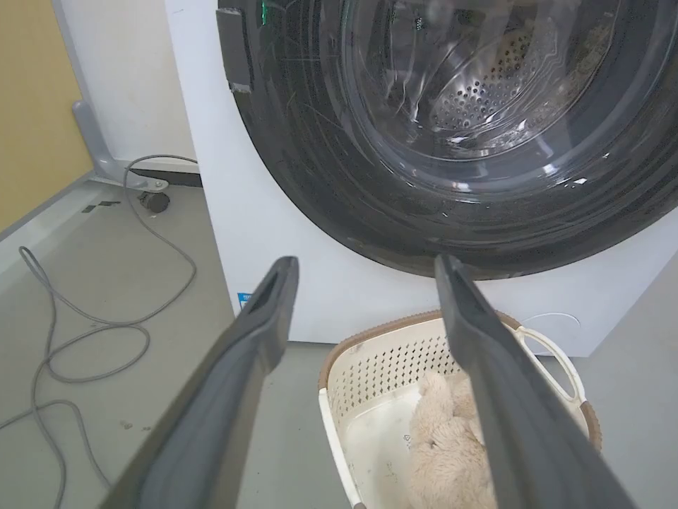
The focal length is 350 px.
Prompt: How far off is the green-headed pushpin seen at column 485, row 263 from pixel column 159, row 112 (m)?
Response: Not visible.

Prompt: Do you have the washing machine door in sight?
Response: Yes.

Prompt: I want to know how far pixel column 102, row 89 is from pixel column 393, row 478. Report lengths in m.
Response: Roughly 1.121 meters.

